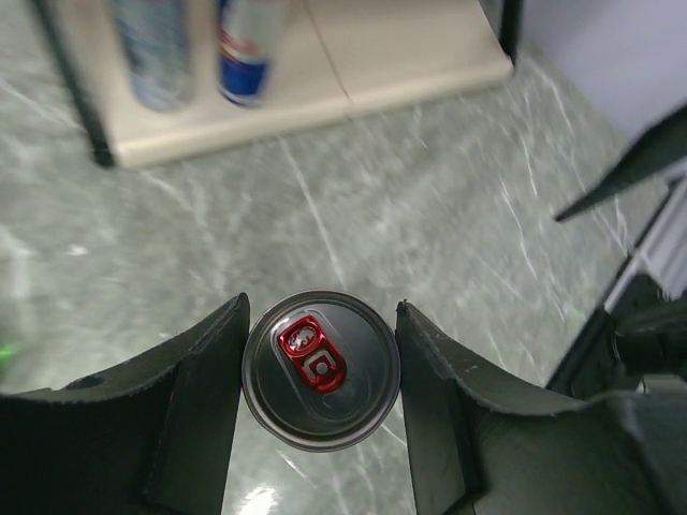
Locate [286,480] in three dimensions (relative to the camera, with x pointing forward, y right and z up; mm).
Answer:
(357, -48, -188)

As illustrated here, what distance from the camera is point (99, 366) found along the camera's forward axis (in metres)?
0.338

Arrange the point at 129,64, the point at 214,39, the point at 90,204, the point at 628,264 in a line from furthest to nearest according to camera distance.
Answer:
the point at 628,264 > the point at 214,39 > the point at 90,204 > the point at 129,64

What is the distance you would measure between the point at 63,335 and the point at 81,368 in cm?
3.1

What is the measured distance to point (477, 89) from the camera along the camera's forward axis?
52.3 centimetres

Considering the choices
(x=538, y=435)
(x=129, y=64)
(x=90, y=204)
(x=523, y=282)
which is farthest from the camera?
(x=523, y=282)

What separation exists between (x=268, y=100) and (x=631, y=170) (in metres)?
0.323

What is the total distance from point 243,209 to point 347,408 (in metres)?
0.301

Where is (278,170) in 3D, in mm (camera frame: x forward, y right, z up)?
(424, -64, 91)

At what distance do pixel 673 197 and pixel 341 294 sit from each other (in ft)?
2.108

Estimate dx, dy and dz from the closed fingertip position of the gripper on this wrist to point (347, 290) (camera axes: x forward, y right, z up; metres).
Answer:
(0.264, 0.011, -0.012)

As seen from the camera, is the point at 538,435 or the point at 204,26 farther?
the point at 204,26

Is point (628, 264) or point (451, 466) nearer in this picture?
point (451, 466)

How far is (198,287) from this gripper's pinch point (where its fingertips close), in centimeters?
25.7

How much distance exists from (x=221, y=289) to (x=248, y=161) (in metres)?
0.131

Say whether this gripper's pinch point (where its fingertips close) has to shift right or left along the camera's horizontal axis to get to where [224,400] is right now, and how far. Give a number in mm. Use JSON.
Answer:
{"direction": "left", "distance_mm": 26}

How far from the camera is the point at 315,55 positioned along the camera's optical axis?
0.440 m

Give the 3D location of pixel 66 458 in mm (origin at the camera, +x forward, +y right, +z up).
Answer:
(54, -36, -26)

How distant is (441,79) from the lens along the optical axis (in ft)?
1.574

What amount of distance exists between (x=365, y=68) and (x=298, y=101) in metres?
0.091

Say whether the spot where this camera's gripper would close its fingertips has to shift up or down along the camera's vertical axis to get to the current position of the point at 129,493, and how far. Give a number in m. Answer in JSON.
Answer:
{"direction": "down", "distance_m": 0.021}

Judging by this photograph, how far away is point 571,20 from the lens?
55.4cm

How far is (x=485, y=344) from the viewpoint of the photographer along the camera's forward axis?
44.1 centimetres

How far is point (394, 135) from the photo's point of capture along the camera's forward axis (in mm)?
473

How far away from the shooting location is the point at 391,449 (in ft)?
1.272

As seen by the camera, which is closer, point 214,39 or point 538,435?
point 538,435

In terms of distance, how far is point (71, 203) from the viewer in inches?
14.25
